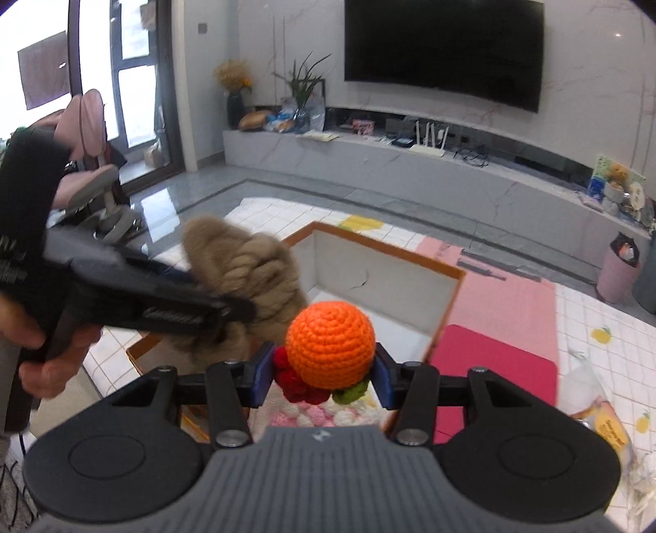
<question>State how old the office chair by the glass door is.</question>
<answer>Can't tell from the photo.</answer>
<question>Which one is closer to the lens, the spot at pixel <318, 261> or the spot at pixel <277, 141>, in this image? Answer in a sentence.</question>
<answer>Of the two, the spot at pixel <318, 261> and the spot at pixel <277, 141>, the one nearest the camera is the spot at pixel <318, 261>.</answer>
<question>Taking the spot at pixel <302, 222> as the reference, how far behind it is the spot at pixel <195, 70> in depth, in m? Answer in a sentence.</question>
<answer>From the camera, the spot at pixel <195, 70> is more distant than the spot at pixel <302, 222> by 1.28 metres.</answer>
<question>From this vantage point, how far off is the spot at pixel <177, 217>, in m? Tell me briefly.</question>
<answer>The depth of the spot at pixel <177, 217> is 1.66 metres.</answer>
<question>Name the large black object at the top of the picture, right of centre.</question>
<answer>A wall-mounted television.</answer>
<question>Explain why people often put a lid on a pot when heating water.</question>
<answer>A lid traps heat and steam, so the water boils faster and uses less energy.</answer>
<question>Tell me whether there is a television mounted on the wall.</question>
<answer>Yes, there is.</answer>
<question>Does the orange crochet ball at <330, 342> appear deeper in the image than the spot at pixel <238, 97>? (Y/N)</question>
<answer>N</answer>
